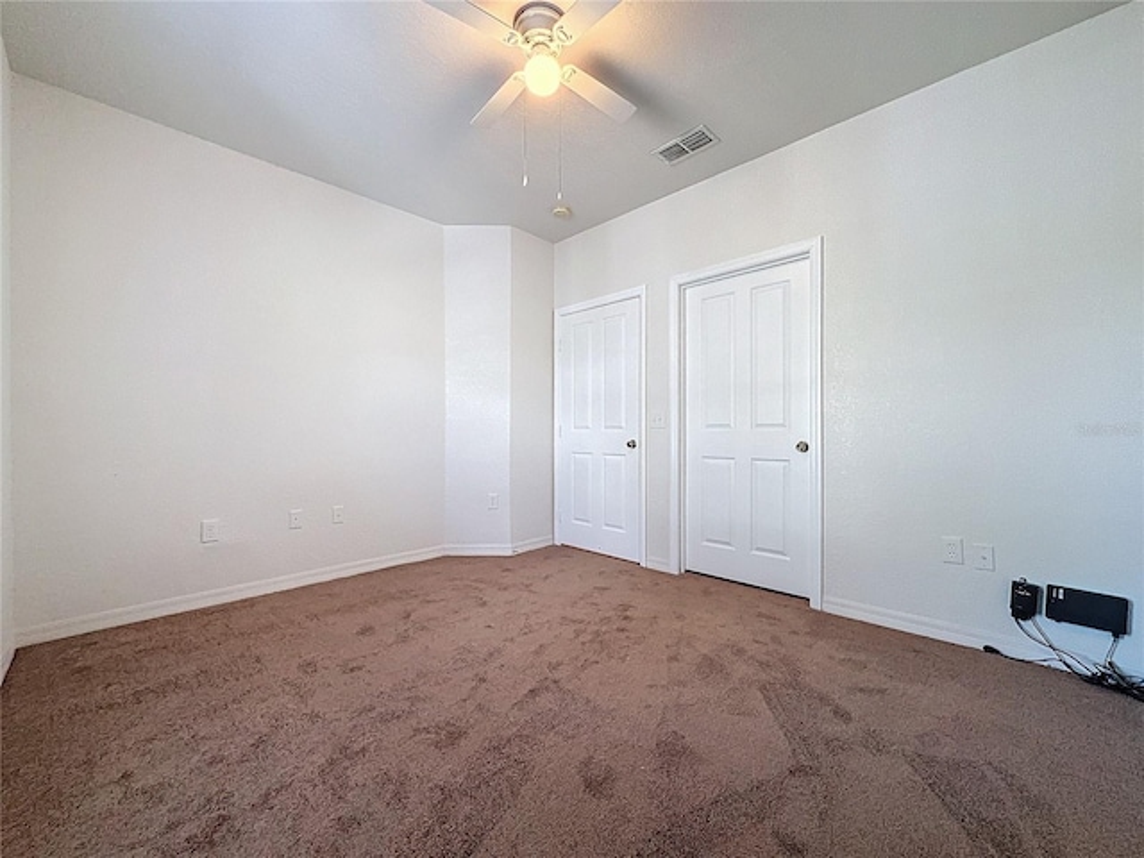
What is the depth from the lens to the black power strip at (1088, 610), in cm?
185.2
